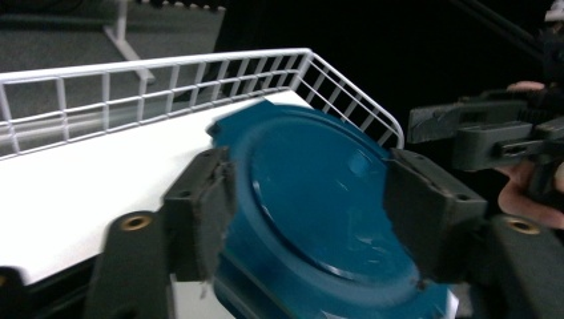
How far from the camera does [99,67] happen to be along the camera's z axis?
0.578 ft

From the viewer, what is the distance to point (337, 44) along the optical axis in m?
1.175

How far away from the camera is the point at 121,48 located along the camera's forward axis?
4.952 feet

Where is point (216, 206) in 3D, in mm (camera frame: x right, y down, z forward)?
(-18, 13, 79)

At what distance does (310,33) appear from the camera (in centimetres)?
122.9

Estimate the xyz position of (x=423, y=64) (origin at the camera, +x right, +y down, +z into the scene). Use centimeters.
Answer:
(49.5, -33.4, 100.5)

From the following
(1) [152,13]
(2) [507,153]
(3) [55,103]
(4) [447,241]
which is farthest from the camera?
(1) [152,13]

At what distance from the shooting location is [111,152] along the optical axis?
8.40 inches

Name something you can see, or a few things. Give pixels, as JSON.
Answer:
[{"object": "lid", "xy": [319, 200]}]

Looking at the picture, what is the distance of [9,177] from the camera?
175 mm

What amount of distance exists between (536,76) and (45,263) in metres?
1.178

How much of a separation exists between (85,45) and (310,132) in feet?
5.716

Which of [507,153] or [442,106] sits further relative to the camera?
[442,106]

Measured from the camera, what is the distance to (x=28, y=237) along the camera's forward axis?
16.0 cm

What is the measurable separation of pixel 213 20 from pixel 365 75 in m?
1.530

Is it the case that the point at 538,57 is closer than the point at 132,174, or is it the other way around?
the point at 132,174

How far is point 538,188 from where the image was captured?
0.698ft

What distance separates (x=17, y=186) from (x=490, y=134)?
28.1 centimetres
